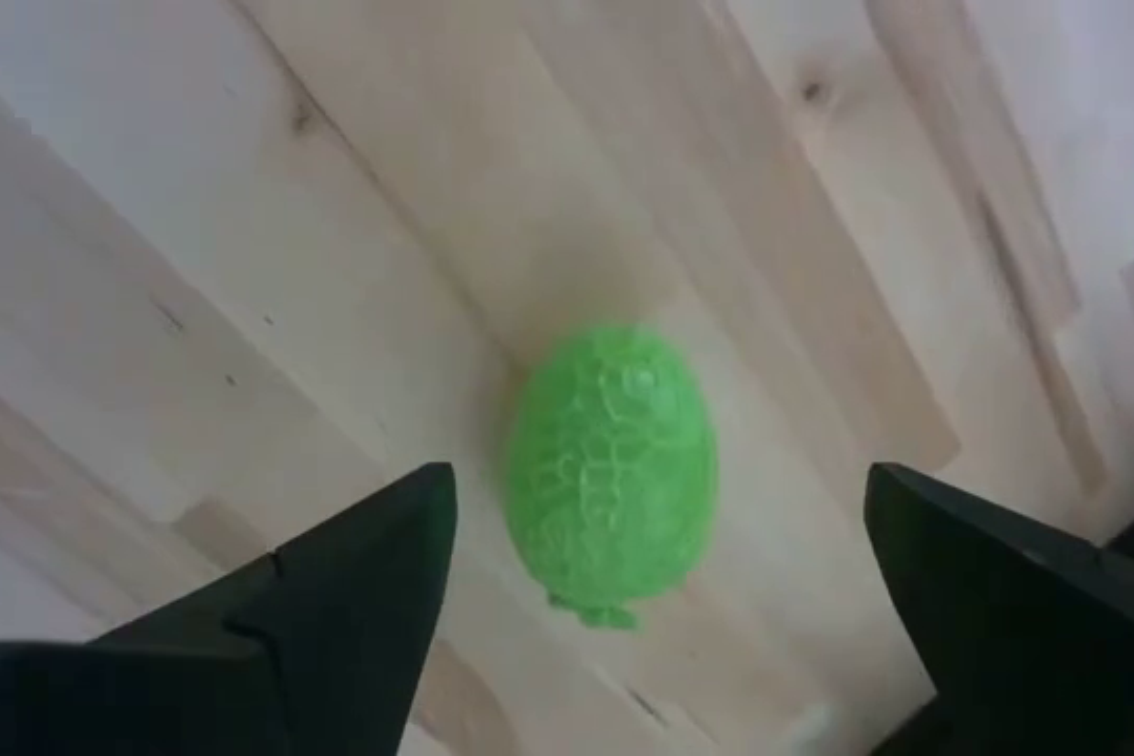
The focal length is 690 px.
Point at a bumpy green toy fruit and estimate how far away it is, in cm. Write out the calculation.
Location: (612, 444)
Endpoints: (510, 471), (715, 480)
Span in pixels = sqrt((715 - 510)^2 + (480 - 471)^2) = 205 px
Physical span: about 4.6 cm
Distance = focal length * physical span / span in pixels = 690 * 4.6 / 205 = 15.5 cm
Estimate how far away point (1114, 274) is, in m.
0.218
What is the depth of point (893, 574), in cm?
9.9
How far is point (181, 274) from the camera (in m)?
0.151
